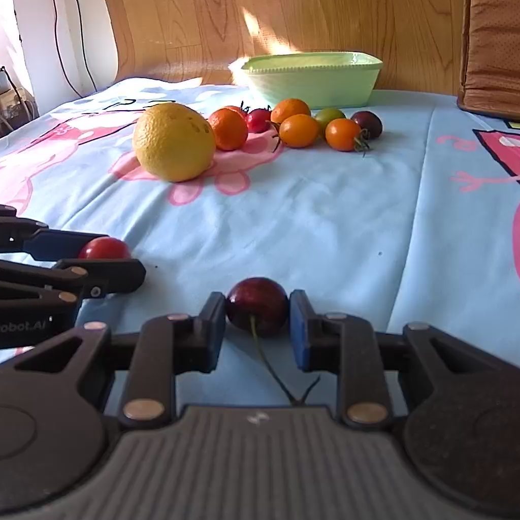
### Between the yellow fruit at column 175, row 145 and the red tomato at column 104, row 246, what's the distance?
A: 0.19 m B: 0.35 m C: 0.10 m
C: 0.10 m

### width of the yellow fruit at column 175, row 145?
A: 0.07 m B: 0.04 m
A: 0.07 m

